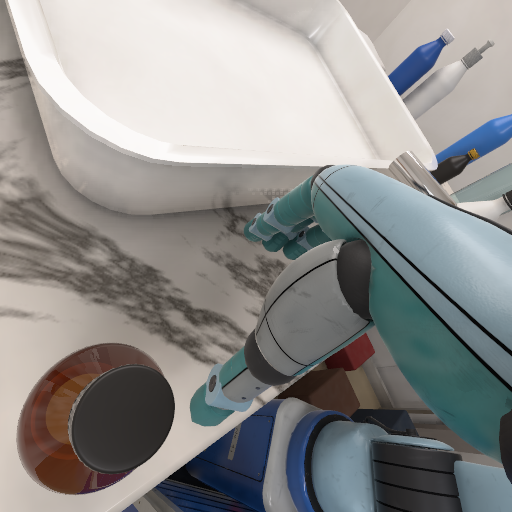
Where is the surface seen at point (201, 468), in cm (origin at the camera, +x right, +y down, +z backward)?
(-14.3, 55.6, -72.4)

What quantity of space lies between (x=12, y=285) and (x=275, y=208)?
0.18 metres

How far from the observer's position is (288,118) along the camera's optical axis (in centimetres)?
45.9

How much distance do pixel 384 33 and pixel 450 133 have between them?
56.0cm

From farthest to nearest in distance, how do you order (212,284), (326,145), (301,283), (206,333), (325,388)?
1. (325,388)
2. (326,145)
3. (212,284)
4. (206,333)
5. (301,283)

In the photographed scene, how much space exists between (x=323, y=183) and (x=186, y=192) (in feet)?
0.48

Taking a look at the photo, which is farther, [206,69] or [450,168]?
[450,168]

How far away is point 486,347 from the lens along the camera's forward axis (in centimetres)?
5.2

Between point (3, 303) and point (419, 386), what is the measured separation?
0.23 m

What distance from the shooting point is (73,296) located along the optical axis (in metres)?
0.20

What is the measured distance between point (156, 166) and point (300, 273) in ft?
0.45

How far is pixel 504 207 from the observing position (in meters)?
0.38

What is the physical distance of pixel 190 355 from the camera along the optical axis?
0.23 m

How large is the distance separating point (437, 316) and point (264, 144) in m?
0.37

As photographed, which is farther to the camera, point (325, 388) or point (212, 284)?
point (325, 388)

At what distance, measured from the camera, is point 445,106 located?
1144mm

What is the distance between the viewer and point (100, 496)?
0.545 ft

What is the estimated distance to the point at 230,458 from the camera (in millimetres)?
636

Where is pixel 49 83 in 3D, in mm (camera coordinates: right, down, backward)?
(-111, -93, -149)

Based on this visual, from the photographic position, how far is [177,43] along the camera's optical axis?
0.37 meters

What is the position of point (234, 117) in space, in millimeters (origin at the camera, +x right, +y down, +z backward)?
(-29, -189, -378)

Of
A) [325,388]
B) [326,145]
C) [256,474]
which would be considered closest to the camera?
[326,145]
